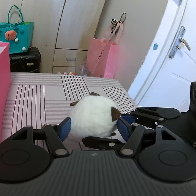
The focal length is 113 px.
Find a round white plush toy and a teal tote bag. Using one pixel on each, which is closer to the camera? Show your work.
Round white plush toy: at (93, 117), depth ≈ 14.2 cm
Teal tote bag: at (12, 36), depth ≈ 50.1 cm
Comparison: 14.2 < 50.1
Closer to the camera: round white plush toy
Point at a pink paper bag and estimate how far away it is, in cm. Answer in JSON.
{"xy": [101, 58], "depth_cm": 74.0}
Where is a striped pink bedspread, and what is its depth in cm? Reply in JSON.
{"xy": [34, 96], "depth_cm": 24.4}
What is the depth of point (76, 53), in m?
1.046
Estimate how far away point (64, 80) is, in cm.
33.2
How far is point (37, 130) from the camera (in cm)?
9.3
